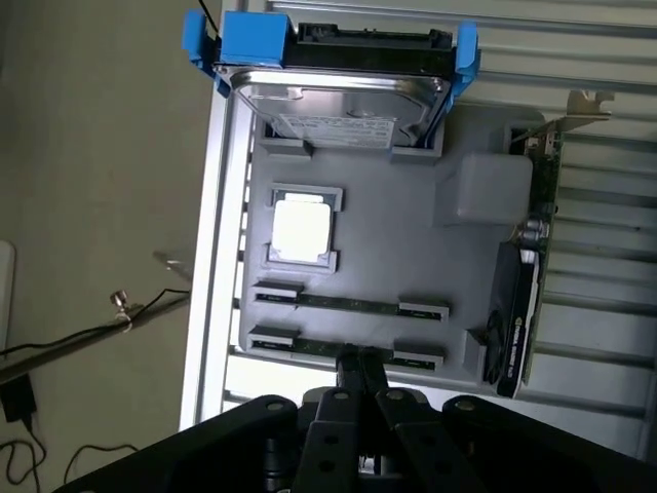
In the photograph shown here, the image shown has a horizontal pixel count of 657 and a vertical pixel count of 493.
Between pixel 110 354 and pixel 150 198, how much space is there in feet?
1.672

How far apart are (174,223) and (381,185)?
102.2 centimetres

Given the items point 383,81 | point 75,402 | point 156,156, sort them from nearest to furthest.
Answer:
point 383,81 < point 156,156 < point 75,402

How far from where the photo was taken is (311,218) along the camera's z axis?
301 millimetres

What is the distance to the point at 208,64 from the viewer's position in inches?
6.78

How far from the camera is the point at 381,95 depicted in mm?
171

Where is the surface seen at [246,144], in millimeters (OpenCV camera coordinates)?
(-65, -86, 326)

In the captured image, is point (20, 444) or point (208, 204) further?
point (20, 444)

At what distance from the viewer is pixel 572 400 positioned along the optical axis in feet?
1.009

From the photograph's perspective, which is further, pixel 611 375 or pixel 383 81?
pixel 611 375

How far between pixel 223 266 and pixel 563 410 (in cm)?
29.1

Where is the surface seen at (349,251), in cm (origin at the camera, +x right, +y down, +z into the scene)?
(1.7, 0.0, 31.1)

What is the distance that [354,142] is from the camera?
0.271 meters

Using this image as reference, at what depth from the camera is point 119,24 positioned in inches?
47.26

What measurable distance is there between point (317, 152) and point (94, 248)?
3.844ft

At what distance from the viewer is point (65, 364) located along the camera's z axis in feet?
4.219

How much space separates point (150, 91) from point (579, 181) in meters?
1.221

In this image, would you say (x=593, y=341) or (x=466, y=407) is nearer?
(x=466, y=407)

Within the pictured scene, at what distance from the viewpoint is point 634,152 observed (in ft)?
0.962

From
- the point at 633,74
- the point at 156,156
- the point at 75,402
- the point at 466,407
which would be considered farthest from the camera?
the point at 75,402

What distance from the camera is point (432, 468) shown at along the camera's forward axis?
0.241 feet

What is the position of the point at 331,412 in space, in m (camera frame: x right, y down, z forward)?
(0.001, 0.040, 0.101)

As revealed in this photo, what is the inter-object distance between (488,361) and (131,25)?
4.522 feet
